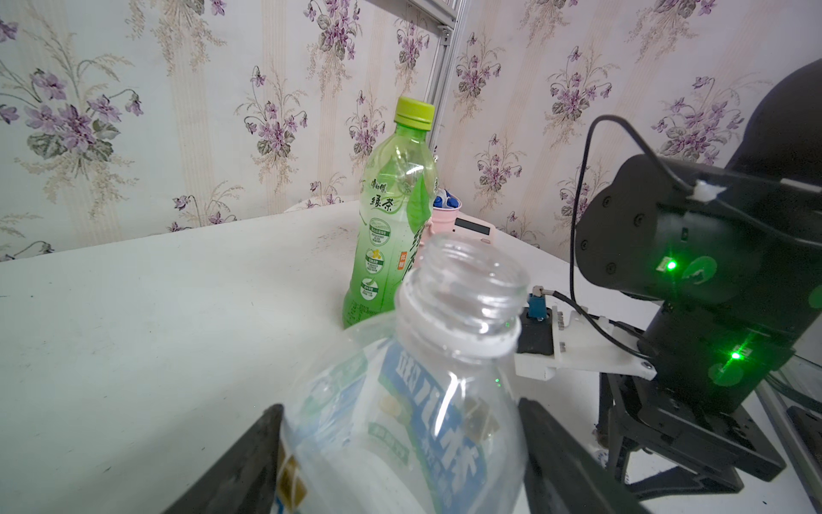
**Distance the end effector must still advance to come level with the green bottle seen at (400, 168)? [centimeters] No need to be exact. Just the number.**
17

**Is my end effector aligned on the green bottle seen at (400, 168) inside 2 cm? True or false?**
False

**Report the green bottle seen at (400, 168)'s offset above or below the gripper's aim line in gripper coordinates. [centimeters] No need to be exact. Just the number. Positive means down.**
-4

